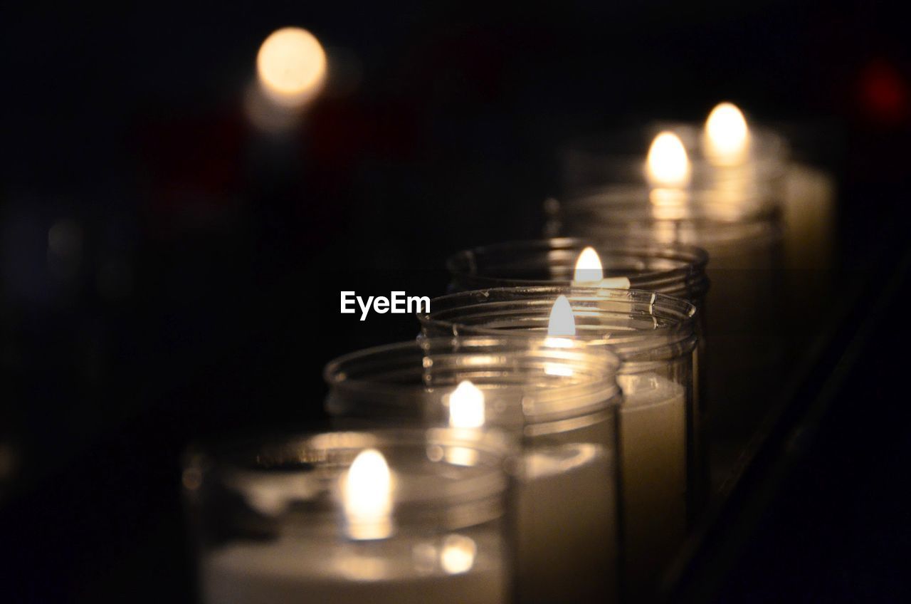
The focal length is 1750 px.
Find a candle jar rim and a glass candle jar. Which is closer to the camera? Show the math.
Candle jar rim: at (322, 465), depth: about 29.3 cm
Glass candle jar: at (727, 273), depth: about 45.3 cm
Comparison: 29.3 < 45.3
Closer to the camera: candle jar rim
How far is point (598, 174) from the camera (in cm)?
56.6
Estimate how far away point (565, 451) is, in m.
0.32
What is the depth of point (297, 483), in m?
0.29
